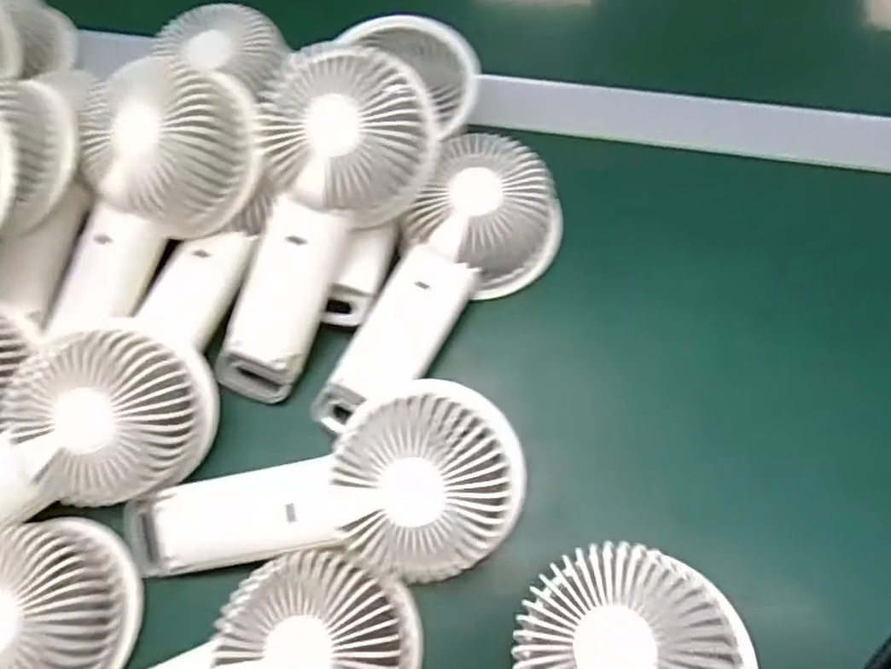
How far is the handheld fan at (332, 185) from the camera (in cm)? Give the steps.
Endpoints: (337, 42), (274, 404)
Physical span ≈ 18.7 cm
Span in pixels = √((337 - 274)² + (404 - 42)²) = 367 px
Focal length ≈ 650 px
Depth = focal length × physical span / span in pixels = 650 × 18.7 / 367 = 33.1 cm
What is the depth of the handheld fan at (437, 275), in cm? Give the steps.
Endpoints: (506, 136), (338, 434)
Physical span ≈ 18.0 cm
Span in pixels = √((506 - 338)² + (434 - 136)²) = 342 px
Depth = focal length × physical span / span in pixels = 650 × 18.0 / 342 = 34.2 cm
